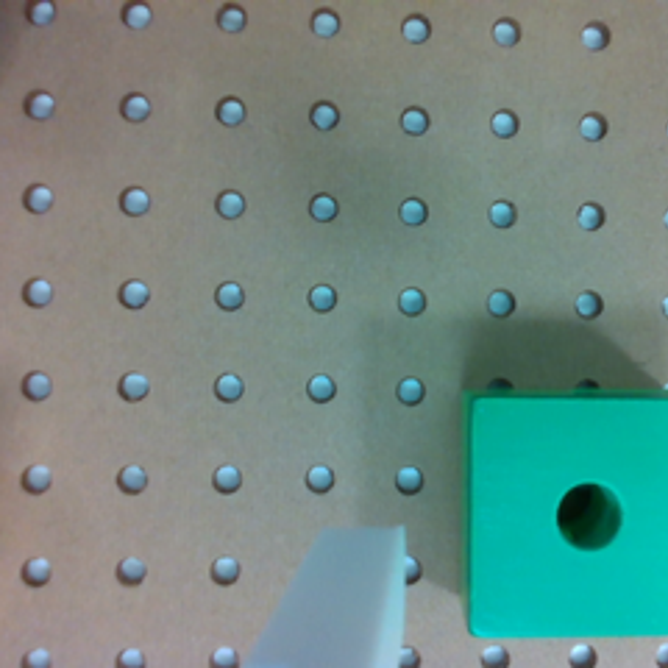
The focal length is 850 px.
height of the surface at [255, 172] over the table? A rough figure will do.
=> 0 centimetres
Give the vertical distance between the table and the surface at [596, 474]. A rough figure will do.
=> 3 centimetres
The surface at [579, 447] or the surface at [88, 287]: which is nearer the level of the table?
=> The surface at [88, 287]
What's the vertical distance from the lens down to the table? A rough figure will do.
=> 23 centimetres
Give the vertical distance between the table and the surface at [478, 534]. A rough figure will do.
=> 3 centimetres
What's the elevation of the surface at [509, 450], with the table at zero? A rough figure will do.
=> 3 centimetres
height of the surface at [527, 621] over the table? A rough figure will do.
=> 3 centimetres
